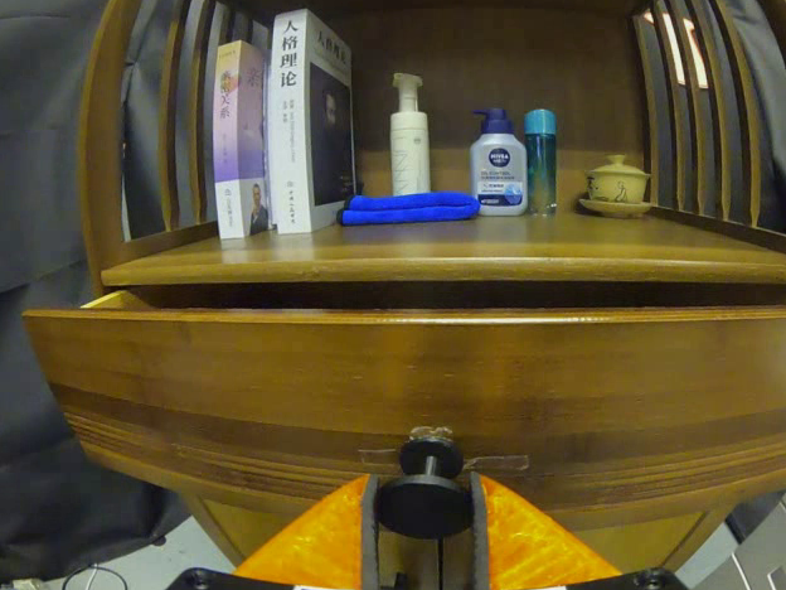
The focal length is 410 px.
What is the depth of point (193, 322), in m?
0.159
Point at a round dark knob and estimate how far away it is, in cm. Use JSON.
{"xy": [426, 503], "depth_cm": 13.4}
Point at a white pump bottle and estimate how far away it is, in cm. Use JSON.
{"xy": [408, 139], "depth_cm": 41.2}
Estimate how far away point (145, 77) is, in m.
0.579
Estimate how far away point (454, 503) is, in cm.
13.2
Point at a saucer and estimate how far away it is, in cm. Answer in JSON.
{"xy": [615, 208], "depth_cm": 42.0}
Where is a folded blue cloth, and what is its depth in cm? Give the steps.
Pixel: (412, 208)
Endpoints: (342, 211), (481, 204)
Span in pixels = sqrt((481 - 342)^2 + (211 - 204)^2) = 139 px
True span: about 13.5 cm
Depth = focal length * true span / span in pixels = 410 * 13.5 / 139 = 39.8 cm
